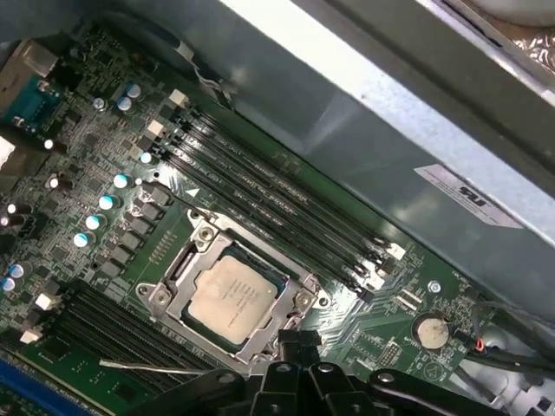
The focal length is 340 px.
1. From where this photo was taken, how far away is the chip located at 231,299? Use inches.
Roughly 8.0 in from the viewpoint.
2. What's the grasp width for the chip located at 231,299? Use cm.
The chip located at 231,299: about 4.9 cm.
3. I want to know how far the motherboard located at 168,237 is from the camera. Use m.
0.208 m from the camera.
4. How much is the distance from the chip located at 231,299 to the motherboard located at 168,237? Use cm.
Roughly 5.3 cm.
